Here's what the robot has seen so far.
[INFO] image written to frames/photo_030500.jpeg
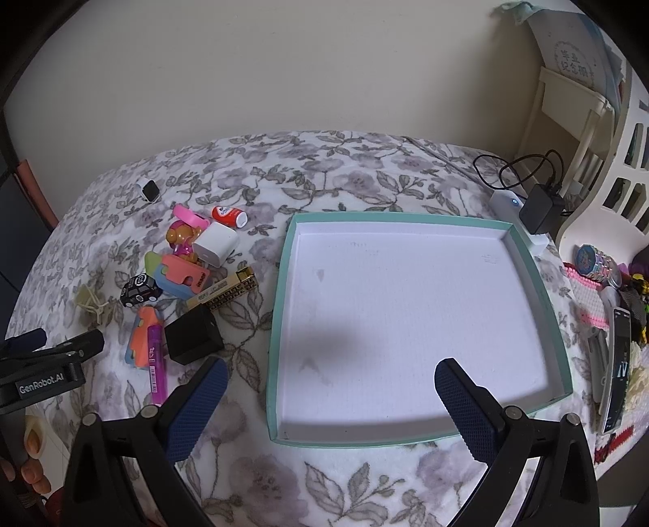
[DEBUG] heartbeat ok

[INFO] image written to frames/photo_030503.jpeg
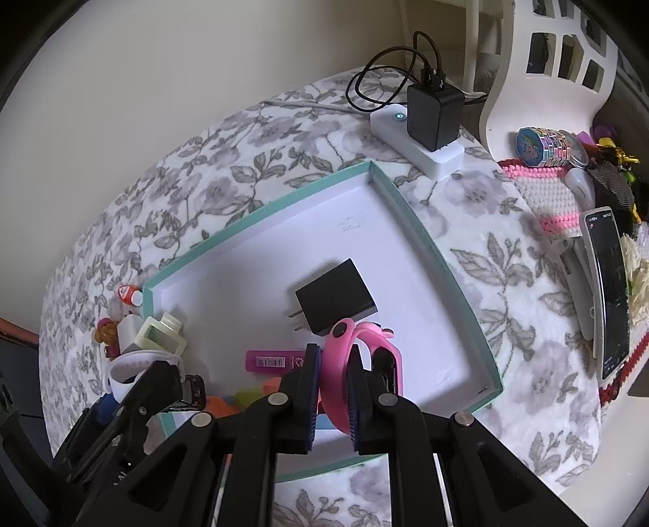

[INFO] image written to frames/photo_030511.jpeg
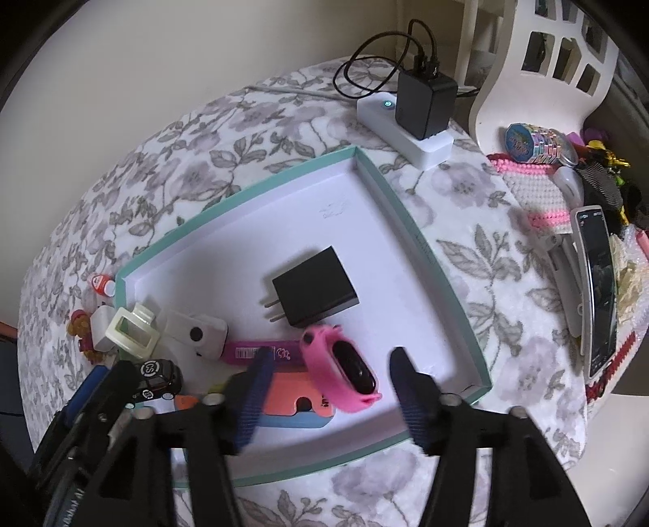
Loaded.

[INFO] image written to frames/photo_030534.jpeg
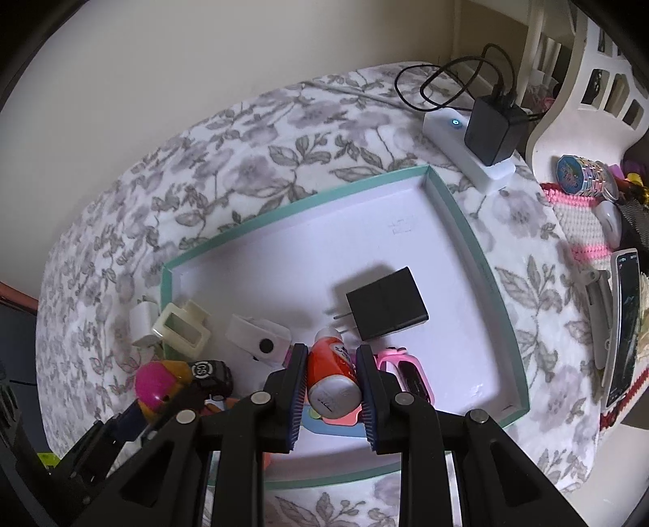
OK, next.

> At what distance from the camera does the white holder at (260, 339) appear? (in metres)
0.161 metres.
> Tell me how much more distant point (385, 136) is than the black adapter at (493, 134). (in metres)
0.099 metres.
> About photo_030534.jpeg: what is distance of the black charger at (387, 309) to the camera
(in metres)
0.172 metres.
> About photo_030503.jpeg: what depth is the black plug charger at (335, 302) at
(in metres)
0.182 metres.
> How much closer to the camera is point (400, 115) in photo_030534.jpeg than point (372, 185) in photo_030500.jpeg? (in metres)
0.088 metres.
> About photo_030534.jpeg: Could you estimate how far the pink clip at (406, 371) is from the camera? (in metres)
0.168 metres.
